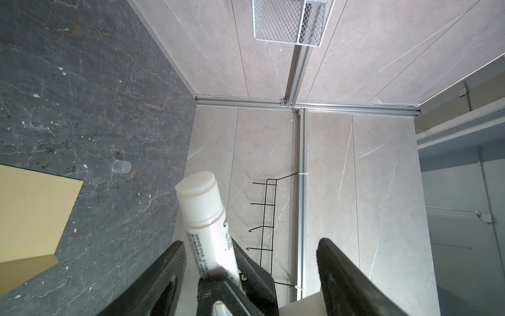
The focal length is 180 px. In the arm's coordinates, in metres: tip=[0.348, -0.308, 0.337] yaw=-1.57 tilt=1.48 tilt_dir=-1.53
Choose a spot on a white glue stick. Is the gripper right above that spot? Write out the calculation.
White glue stick: at (207, 219)
Spot straight below the gripper: (198, 247)
Gap right in the picture ~ 0.008 m
Gap up in the picture ~ 0.012 m
Picture right, in the arm's axes = (cos(yaw), sin(yaw)) = (cos(-1.57), sin(-1.57)) = (0.001, -1.000)
Picture up, in the arm's axes = (-sin(yaw), cos(yaw)) = (1.000, 0.001)
Move = gap right * picture right + gap up * picture up = 0.008 * (0.001, -1.000) + 0.012 * (1.000, 0.001) = (0.012, -0.008) m
Goal = tip + move = (0.348, -0.308) + (0.012, -0.008) = (0.360, -0.316) m
Length of the move = sqrt(0.012**2 + (-0.008)**2) = 0.014 m
Lined up (within 0.02 m)? 0.014 < 0.02, so yes
